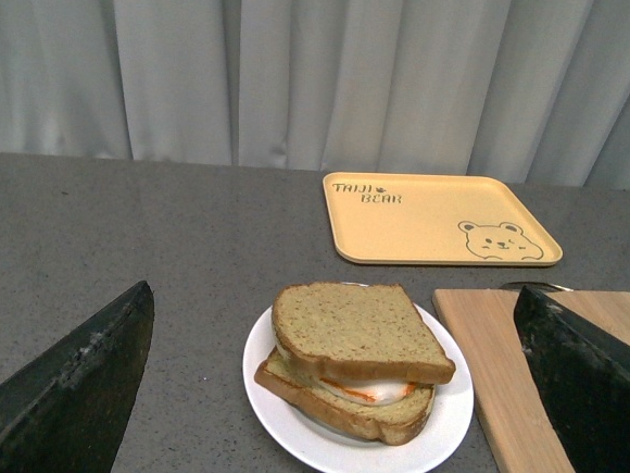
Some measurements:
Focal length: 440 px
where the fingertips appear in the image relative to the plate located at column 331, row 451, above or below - above
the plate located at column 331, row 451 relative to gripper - 2.1 centimeters to the right, 24.2 centimeters down and 11.4 centimeters forward
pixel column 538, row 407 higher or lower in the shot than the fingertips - lower
